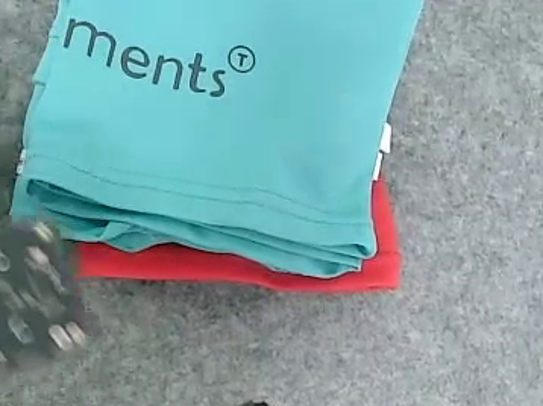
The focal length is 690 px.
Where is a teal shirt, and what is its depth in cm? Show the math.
Position in the image: (229, 85)
Endpoints: (36, 68), (386, 119)
Span in pixels = √((386 - 36)² + (119 - 68)²) = 354 px
True span ≈ 14.5 cm
Depth = focal length × true span / span in pixels = 690 × 14.5 / 354 = 28.3 cm
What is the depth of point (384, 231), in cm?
31.3
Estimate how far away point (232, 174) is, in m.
0.275
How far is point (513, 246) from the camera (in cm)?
38.6
